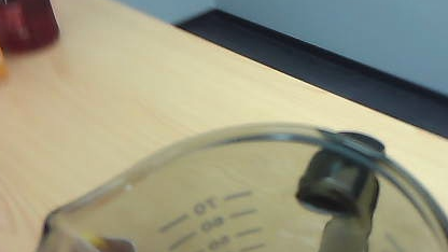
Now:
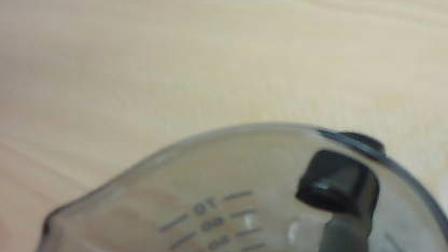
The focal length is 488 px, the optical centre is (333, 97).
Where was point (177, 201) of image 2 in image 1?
moved
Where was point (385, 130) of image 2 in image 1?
out of view
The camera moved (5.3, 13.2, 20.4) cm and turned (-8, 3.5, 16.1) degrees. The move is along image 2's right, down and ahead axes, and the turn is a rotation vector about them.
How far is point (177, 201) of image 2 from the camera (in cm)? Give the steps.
Same point in image 1: it moved, so can't triangulate
Depth by eye: about 10.9 cm
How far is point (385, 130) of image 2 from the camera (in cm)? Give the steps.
Same point in image 1: out of view, so can't triangulate
Depth by eye: about 17.8 cm
